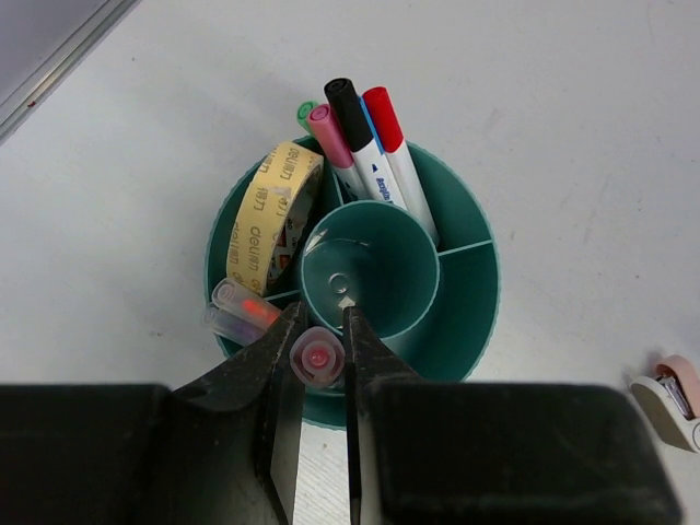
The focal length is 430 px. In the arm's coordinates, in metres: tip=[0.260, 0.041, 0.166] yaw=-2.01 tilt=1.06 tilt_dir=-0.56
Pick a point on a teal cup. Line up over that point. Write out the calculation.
Teal cup: at (427, 298)
Going straight down, the gripper lands at: (291, 325)
Offset right in the picture ~ 0.052 m
Offset up in the picture ~ 0.010 m
Picture right, in the arm's axes = (cos(yaw), sin(yaw)) = (cos(-2.01), sin(-2.01)) = (-0.425, -0.905)
Picture up, in the arm's axes = (-sin(yaw), cos(yaw)) = (0.905, -0.425)
Move = offset right * picture right + offset up * picture up = 0.052 * (-0.425, -0.905) + 0.010 * (0.905, -0.425) = (-0.013, -0.051) m
Target = tip + move = (0.260, 0.041) + (-0.013, -0.051) = (0.247, -0.010) m
Distance to move = sqrt((-0.013)**2 + (-0.051)**2) = 0.053 m
Lined up before the move (within 0.02 m)? 0.053 >= 0.02, so no
